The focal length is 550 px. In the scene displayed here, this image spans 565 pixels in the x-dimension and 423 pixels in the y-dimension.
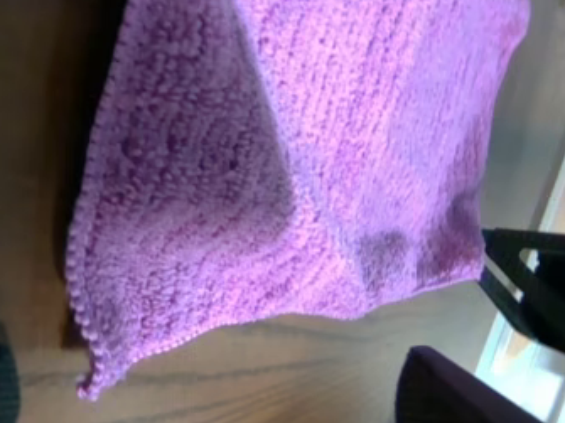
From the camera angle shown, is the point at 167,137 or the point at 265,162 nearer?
the point at 167,137

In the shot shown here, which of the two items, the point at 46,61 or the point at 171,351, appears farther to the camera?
the point at 171,351

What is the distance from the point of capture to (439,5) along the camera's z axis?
0.217 meters

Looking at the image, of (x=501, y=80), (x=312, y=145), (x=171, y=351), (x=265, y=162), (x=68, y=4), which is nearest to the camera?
(x=68, y=4)

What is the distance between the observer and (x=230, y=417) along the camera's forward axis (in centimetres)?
18.4

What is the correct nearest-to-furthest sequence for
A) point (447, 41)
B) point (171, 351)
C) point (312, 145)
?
point (171, 351) < point (312, 145) < point (447, 41)

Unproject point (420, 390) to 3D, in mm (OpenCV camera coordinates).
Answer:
(21, 28, 93)

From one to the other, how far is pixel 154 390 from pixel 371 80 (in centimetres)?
11.8

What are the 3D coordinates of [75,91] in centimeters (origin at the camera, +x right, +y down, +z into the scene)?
(-3.4, -2.0, 8.6)

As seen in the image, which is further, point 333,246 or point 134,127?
point 333,246

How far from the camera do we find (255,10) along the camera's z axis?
11.9cm

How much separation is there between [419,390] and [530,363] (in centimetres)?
390.7

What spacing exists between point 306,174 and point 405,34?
0.072m

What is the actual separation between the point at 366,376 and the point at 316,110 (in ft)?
0.688

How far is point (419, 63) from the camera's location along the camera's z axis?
8.58 inches

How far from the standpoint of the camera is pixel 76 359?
0.110 meters

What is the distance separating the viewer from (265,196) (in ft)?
0.383

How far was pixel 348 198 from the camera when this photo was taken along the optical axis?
196 millimetres

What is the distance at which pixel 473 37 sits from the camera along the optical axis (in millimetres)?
269

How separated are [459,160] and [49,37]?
27.0 centimetres

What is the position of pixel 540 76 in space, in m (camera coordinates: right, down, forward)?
(0.224, -0.120, 0.511)

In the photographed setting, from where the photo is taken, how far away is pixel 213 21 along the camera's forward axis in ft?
0.296
